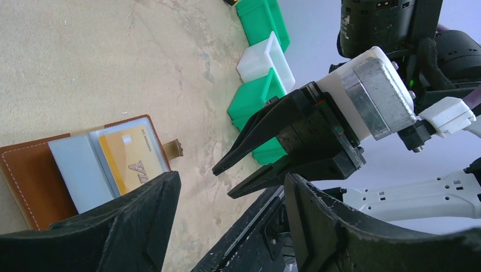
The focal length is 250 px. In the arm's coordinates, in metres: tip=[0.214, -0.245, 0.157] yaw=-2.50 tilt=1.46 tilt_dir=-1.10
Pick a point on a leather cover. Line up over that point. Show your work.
Leather cover: at (30, 172)
Spot straight below the gripper: (94, 209)
Error right in the picture: about -0.060 m
Error up in the picture: about 0.010 m
Picture right, in the arm's axes = (cos(yaw), sin(yaw)) = (cos(-2.50), sin(-2.50)) = (-0.801, -0.598)
Picture up, in the arm's axes = (-sin(yaw), cos(yaw)) = (0.598, -0.801)
Move = error right * picture right + error up * picture up = -0.060 * (-0.801, -0.598) + 0.010 * (0.598, -0.801) = (0.054, 0.028) m
New position = tip + move = (0.214, -0.245) + (0.054, 0.028) = (0.268, -0.217) m
Length of the move = sqrt(0.054^2 + 0.028^2) = 0.061 m
Lined up before moving (within 0.02 m)? 0.061 >= 0.02, so no
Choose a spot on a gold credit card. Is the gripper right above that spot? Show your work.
Gold credit card: at (126, 144)
Spot straight below the gripper: (94, 209)
Error right in the picture: about 0.001 m
Error up in the picture: about 0.060 m
Picture right, in the arm's axes = (cos(yaw), sin(yaw)) = (cos(-2.50), sin(-2.50)) = (-0.801, -0.598)
Picture up, in the arm's axes = (-sin(yaw), cos(yaw)) = (0.598, -0.801)
Move = error right * picture right + error up * picture up = 0.001 * (-0.801, -0.598) + 0.060 * (0.598, -0.801) = (0.035, -0.049) m
New position = tip + move = (0.214, -0.245) + (0.035, -0.049) = (0.249, -0.294) m
Length of the move = sqrt(0.035^2 + (-0.049)^2) = 0.060 m
Lined up (within 0.02 m)? 0.060 >= 0.02, so no
